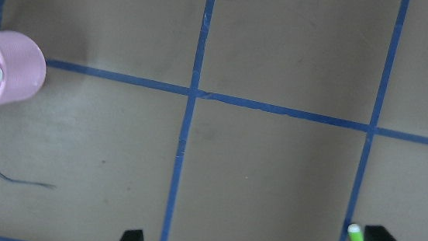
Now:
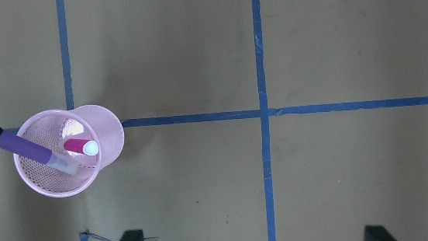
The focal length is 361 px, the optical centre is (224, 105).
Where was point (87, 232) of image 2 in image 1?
out of view
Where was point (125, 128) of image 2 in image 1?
[49, 68]
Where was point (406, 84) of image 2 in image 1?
[334, 103]
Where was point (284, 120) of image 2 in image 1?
[211, 105]
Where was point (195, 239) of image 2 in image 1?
[91, 197]
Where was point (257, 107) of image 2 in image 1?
[187, 85]
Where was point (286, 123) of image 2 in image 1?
[211, 109]
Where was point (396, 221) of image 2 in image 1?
[288, 229]
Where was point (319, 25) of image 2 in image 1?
[270, 23]
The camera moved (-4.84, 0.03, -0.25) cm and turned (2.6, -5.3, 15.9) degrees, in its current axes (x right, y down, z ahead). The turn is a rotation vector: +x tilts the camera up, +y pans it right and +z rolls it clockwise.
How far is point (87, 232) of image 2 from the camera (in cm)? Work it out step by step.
In image 1: out of view, so can't triangulate
Depth ≈ 47.4 cm
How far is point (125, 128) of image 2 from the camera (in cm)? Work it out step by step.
In image 1: (49, 68)
Lens distortion: small
Corrected for the turn = (49, 68) rotated by (-2.6, 5.3, -15.9) degrees = (87, 128)
Parallax in x = 87 - 125 = -38 px
Pixels from centre = 87 - 224 = -137 px
Depth = (focal length · move right - pixels from centre · move ahead) / parallax = (361 · (-4.84) - (-137) · (-0.25)) / (-38) = (-1747.24 - 34.25) / (-38) = -1781.49 / (-38) = 46.9 cm
